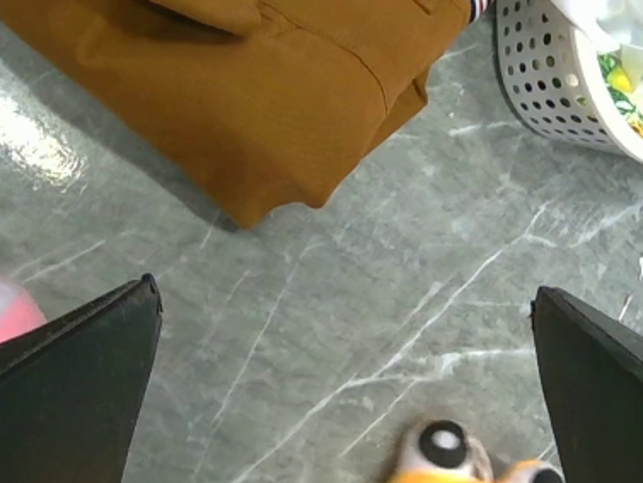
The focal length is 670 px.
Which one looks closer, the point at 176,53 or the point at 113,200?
the point at 176,53

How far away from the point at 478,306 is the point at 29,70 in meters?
0.262

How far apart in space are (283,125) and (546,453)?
295 millimetres

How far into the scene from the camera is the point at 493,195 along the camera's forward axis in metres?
0.392

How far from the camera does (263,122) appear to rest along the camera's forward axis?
240mm

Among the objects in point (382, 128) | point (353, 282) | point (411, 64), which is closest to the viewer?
point (411, 64)

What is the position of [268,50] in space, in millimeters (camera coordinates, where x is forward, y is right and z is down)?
(247, -19, -71)

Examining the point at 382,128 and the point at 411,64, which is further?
the point at 382,128

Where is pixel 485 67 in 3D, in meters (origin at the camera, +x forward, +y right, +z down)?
(0.385, 0.097, -0.103)

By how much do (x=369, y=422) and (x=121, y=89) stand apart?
212 millimetres

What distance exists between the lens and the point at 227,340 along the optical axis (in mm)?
316

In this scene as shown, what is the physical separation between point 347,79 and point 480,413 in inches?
9.10

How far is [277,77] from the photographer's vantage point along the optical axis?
0.244 metres

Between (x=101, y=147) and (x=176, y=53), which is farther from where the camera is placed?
(x=101, y=147)

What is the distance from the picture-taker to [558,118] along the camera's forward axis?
1.183 ft

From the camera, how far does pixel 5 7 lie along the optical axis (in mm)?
235

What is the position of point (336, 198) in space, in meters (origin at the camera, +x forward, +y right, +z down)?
(0.341, 0.008, -0.022)

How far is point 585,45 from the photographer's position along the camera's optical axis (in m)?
0.302

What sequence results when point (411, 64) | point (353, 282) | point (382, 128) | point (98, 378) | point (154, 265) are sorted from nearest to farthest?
point (98, 378) → point (411, 64) → point (154, 265) → point (382, 128) → point (353, 282)

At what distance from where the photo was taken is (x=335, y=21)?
26.4cm

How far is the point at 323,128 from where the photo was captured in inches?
9.69

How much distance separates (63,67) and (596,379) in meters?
0.206

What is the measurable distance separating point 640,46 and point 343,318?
7.93 inches
